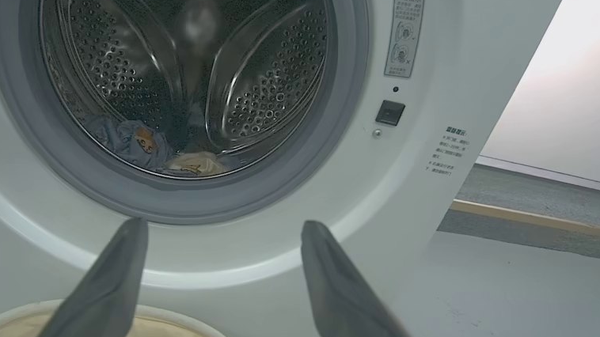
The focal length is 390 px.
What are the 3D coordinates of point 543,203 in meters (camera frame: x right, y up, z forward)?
(0.787, -0.118, 1.400)

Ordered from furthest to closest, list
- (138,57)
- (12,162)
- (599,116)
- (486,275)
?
1. (599,116)
2. (486,275)
3. (138,57)
4. (12,162)

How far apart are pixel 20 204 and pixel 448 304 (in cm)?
91.8

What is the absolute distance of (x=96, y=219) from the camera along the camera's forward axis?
398 millimetres

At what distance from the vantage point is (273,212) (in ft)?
1.41

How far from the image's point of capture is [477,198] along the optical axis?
132.0cm

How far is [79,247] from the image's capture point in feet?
1.34

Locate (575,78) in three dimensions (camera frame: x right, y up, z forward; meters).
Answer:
(0.899, 0.295, 1.431)

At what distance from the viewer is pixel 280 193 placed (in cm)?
41.2

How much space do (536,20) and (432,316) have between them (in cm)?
72.3

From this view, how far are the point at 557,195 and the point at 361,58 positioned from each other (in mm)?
1448

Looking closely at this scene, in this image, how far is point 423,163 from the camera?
39.9 centimetres

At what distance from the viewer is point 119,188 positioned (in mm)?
402

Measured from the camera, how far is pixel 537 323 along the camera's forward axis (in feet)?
3.25

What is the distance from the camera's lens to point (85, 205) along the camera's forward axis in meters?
0.39

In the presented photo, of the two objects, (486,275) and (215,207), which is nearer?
(215,207)

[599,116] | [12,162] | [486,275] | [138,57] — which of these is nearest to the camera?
[12,162]

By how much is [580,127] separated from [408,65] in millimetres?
1473

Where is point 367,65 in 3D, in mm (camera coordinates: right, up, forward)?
(57, 91, 363)

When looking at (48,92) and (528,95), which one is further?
(528,95)

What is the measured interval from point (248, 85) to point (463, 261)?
80.8 cm

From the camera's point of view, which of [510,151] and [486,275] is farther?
[510,151]

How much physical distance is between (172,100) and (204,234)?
37.0 cm
